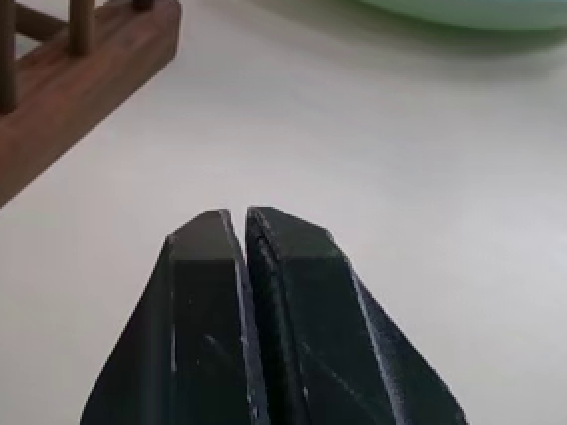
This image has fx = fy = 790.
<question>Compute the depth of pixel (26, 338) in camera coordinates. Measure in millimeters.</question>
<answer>170 millimeters</answer>
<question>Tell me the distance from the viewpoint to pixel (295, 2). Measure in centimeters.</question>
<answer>31.6 centimeters</answer>
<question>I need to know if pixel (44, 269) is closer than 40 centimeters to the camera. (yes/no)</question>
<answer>yes</answer>
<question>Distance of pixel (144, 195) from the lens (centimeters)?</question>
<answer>21.3 centimeters</answer>
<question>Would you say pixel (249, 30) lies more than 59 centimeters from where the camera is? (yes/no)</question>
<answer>no</answer>
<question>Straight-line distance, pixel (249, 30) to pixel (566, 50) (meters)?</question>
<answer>0.130 meters</answer>
